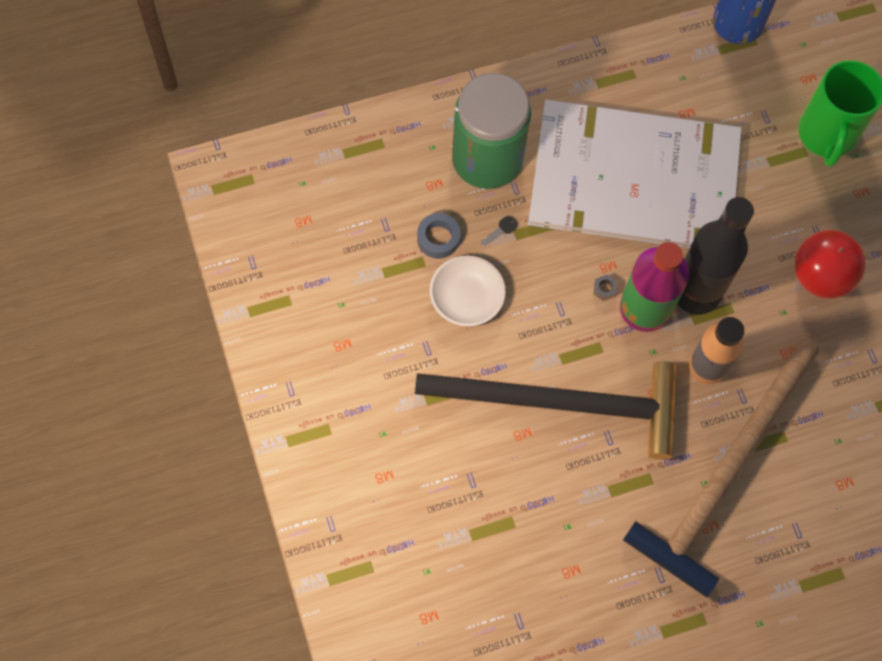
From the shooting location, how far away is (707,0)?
2924 millimetres

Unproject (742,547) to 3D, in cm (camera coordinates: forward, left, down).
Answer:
(159.7, -33.7, 24.3)

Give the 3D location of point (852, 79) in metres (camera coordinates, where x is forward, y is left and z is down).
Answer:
(1.723, -0.496, -0.303)

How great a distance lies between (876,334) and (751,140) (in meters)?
0.286

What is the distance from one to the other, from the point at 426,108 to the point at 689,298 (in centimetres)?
40.6

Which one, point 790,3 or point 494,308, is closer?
point 494,308

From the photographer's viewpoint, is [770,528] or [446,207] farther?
[446,207]

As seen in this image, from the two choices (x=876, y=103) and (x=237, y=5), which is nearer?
(x=876, y=103)

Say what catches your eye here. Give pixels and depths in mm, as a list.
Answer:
- hammer (572,400): 1625 mm

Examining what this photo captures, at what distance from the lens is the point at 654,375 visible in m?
1.643

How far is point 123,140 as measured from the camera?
2783mm

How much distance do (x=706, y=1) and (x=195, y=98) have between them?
105.4 centimetres

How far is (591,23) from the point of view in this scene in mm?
2899

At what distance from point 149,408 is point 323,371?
1.028 m

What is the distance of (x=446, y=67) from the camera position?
2856 millimetres

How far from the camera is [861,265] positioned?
165.0cm

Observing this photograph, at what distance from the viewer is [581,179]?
5.688ft

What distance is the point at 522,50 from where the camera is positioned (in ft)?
9.428
